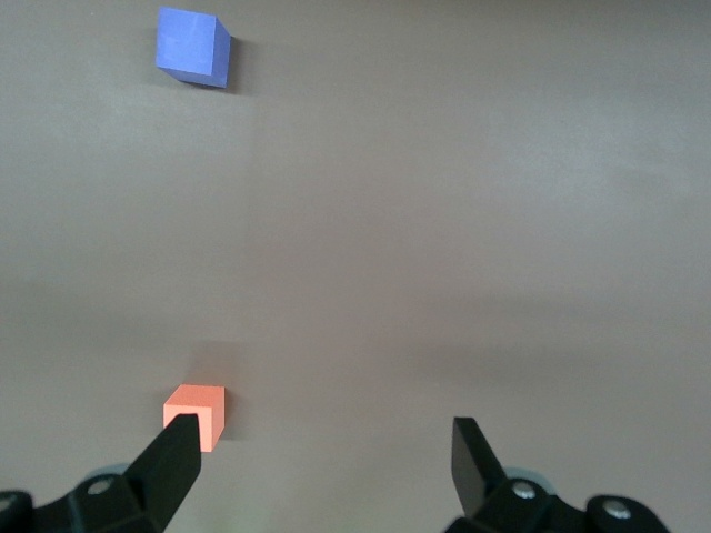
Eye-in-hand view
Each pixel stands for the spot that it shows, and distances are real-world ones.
The Euclidean distance from the spot at pixel (327, 150) to the spot at pixel (49, 362) measures 47.0 cm.
The distance between the camera and the spot at pixel (112, 122) comes out to 52.3 cm.
The spot at pixel (366, 379) and the spot at pixel (319, 154) sit about 30.9 cm from each other.
The spot at pixel (140, 64) is at a depth of 51.3 cm.
Measured from the camera, the spot at pixel (319, 154) is 54.1 cm away.
The 3D distance between the spot at pixel (112, 122) and the spot at pixel (291, 112) comes to 22.0 cm.
From the viewpoint of this photo, the spot at pixel (366, 379) is 59.9 cm away.
